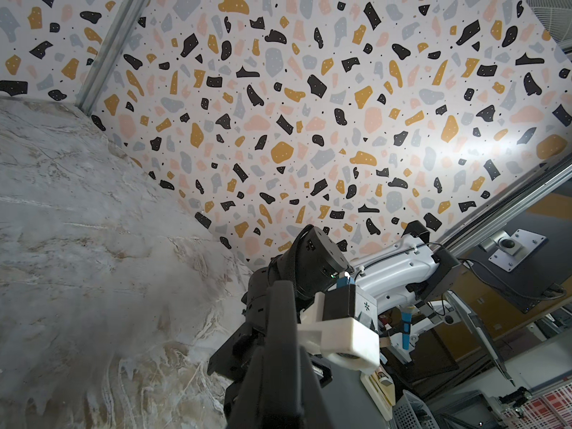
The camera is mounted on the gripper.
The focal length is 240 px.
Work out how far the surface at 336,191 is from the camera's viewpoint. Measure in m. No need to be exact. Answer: About 0.74 m.
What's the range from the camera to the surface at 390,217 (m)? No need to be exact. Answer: About 0.75 m.
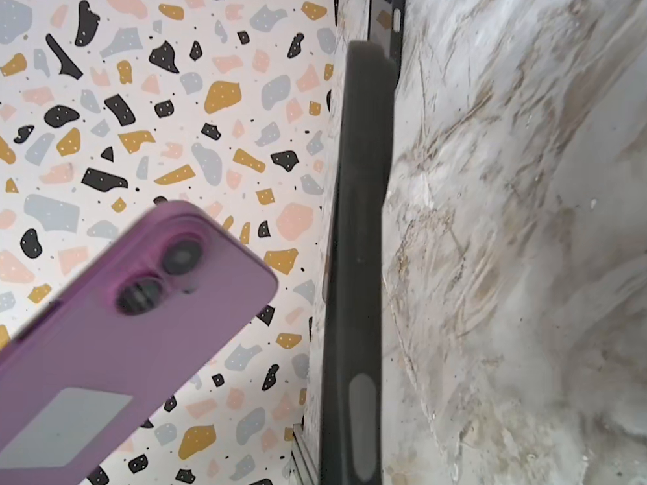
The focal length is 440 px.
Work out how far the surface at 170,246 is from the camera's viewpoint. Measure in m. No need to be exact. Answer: About 0.15 m.
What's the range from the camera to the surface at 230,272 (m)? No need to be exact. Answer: About 0.16 m.
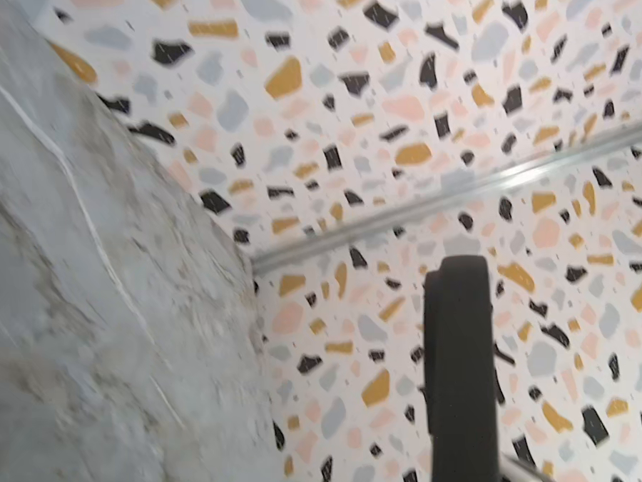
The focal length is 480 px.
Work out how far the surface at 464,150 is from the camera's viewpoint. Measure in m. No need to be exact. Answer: About 0.82 m.
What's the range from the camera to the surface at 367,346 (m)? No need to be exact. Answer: About 0.84 m.
